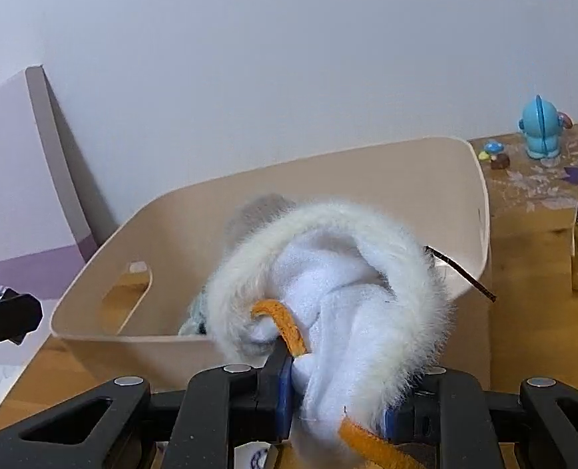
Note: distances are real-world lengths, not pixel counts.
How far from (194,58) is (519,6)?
431mm

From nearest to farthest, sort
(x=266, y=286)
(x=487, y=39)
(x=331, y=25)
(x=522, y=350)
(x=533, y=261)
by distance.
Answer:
1. (x=266, y=286)
2. (x=522, y=350)
3. (x=533, y=261)
4. (x=487, y=39)
5. (x=331, y=25)

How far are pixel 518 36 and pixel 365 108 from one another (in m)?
0.22

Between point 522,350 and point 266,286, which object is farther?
point 522,350

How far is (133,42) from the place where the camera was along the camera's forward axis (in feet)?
2.16

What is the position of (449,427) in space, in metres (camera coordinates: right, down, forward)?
(0.026, 0.032, 0.074)

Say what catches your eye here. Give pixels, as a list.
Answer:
- orange cord (285, 320)

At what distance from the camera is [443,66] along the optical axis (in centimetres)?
57.2

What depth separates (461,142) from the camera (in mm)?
341

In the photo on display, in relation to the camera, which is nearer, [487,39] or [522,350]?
[522,350]

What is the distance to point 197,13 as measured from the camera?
0.61 m

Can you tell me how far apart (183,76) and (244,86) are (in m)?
0.09

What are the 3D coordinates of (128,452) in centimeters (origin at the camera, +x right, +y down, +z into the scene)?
(-2.7, 3.6, 7.5)

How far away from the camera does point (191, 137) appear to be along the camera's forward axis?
721 millimetres

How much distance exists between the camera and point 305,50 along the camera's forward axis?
0.61 m

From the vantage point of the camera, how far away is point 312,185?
419 millimetres

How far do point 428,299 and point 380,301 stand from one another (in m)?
0.01

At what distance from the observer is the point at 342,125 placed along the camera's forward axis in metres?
0.65
